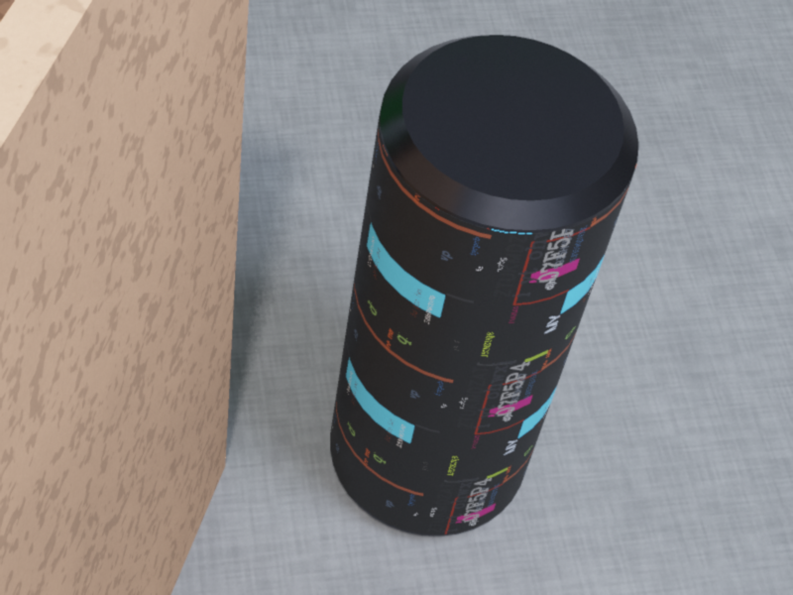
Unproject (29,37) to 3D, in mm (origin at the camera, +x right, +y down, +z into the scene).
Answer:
(-45, -32, 187)

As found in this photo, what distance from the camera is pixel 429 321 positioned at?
32.5 cm

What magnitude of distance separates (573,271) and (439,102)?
0.044 metres

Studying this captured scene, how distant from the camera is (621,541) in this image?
40.7 cm

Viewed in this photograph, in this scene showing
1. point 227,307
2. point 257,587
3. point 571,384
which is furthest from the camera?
point 571,384

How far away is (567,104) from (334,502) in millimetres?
140

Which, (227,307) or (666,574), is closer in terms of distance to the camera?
(227,307)

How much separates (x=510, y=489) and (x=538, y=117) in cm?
12.1

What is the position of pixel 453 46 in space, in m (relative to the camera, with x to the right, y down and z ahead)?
(0.012, -0.052, 0.318)

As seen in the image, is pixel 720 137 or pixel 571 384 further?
pixel 720 137

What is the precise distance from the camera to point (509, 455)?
37.3 centimetres

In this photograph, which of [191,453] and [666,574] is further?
[666,574]

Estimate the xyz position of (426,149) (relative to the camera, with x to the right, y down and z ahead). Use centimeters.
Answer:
(0.6, -2.9, 30.0)

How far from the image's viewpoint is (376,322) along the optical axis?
34.0 cm

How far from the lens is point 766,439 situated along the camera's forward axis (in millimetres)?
431

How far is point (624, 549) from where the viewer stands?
405 mm

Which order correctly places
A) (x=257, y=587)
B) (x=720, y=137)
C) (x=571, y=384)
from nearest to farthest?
1. (x=257, y=587)
2. (x=571, y=384)
3. (x=720, y=137)

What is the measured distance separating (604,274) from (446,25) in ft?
0.362

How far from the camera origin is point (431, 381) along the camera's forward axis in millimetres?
341

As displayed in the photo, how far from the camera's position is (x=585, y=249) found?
0.310m

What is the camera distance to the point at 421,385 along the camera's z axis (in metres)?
0.343

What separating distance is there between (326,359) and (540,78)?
140mm

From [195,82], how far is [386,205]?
0.222 ft
